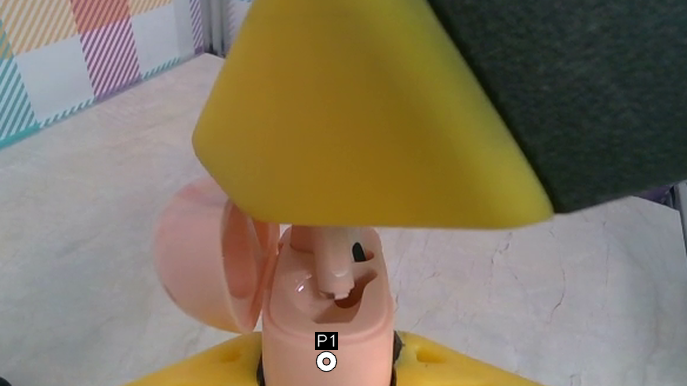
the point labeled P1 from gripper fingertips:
29mm.
